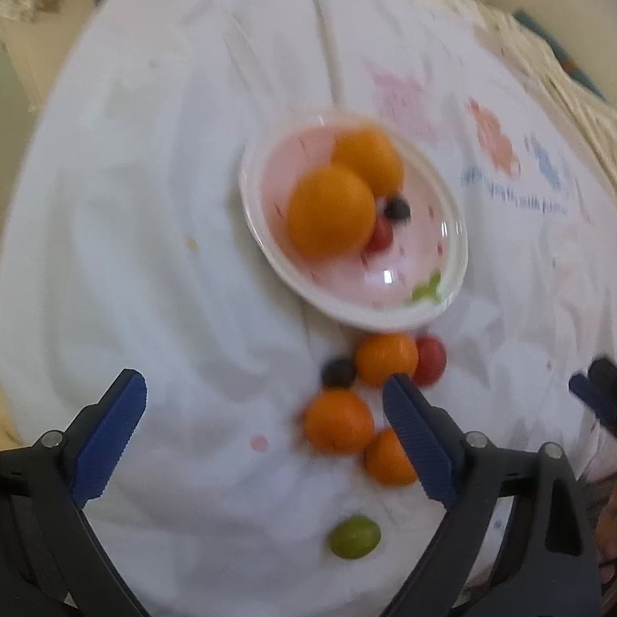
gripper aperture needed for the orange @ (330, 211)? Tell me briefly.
The orange @ (330, 211) is approximately 5.8 cm in width.
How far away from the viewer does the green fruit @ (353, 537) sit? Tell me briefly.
The distance between the lens and the green fruit @ (353, 537) is 14.0 cm.
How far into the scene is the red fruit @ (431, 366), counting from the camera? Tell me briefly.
The red fruit @ (431, 366) lies at roughly 19.0 cm from the camera.
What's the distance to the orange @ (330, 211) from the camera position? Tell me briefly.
The orange @ (330, 211) lies at roughly 17.7 cm from the camera.
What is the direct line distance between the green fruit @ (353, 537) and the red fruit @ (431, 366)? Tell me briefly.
A string stretched from the green fruit @ (353, 537) to the red fruit @ (431, 366) would measure 12.7 cm.
